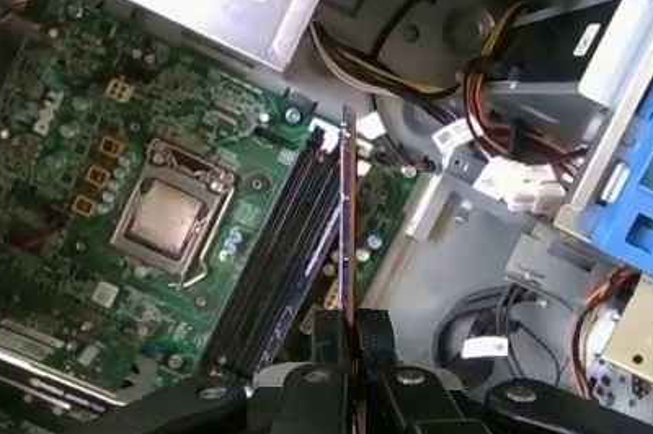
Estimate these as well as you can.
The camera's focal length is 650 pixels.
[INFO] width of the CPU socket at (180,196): 4.9 centimetres
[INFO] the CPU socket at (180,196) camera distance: 35.7 centimetres
